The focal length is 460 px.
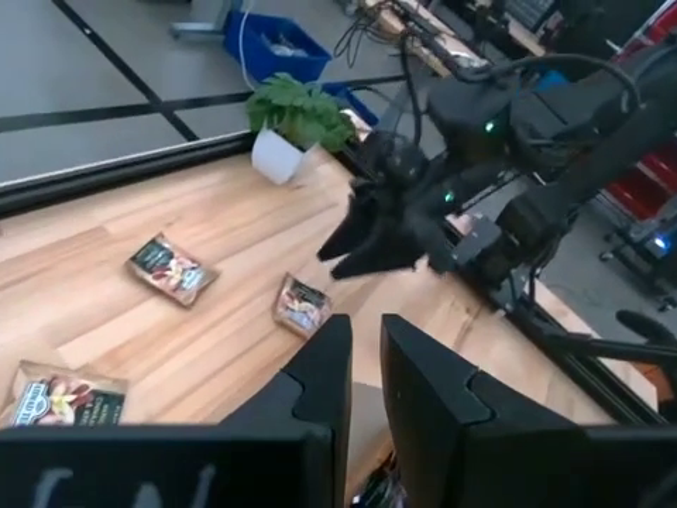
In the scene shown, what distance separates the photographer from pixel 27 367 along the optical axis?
319 millimetres

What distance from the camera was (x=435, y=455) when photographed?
0.07 metres

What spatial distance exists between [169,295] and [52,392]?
0.423 feet

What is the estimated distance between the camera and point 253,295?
48.0cm

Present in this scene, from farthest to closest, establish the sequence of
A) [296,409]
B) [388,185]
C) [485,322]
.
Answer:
[485,322] → [388,185] → [296,409]

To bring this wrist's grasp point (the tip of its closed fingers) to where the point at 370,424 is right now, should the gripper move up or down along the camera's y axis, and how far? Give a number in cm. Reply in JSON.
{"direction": "down", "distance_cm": 14.7}

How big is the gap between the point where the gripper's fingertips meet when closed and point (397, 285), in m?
0.52

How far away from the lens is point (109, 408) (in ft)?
1.09

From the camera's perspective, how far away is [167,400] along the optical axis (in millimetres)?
362

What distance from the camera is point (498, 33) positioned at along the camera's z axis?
3.25 m

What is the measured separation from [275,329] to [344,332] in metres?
0.38

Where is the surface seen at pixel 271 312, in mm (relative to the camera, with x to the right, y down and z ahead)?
(-71, 61, 477)

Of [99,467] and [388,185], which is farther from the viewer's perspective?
[388,185]

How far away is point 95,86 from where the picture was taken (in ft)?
6.38

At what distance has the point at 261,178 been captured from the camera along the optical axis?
622mm

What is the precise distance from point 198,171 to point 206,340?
0.24 meters

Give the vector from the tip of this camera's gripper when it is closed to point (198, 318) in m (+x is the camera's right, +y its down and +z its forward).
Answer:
(-0.140, 0.041, 0.317)

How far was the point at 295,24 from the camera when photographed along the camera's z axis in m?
2.97

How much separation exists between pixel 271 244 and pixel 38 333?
263 millimetres

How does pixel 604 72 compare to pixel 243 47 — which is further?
pixel 243 47

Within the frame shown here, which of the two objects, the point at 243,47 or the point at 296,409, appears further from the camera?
the point at 243,47

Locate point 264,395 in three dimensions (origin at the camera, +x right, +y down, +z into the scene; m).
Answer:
(-0.011, 0.021, 0.067)

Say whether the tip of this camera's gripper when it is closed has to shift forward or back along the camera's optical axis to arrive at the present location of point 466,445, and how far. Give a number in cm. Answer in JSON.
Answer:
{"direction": "back", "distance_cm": 5.3}

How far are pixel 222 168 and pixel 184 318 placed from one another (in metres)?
0.24

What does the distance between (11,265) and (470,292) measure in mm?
578

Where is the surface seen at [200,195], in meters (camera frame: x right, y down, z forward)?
(-0.164, -0.070, 0.539)

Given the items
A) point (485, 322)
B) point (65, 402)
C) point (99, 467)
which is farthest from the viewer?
point (485, 322)
